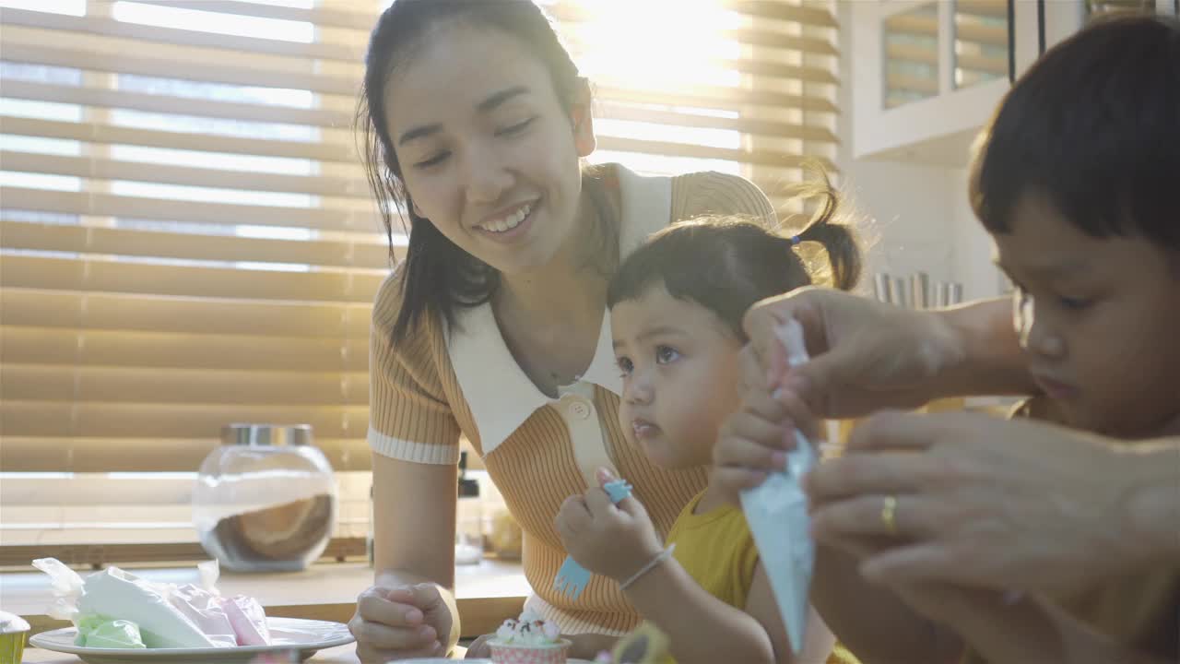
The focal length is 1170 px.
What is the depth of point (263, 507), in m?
2.131
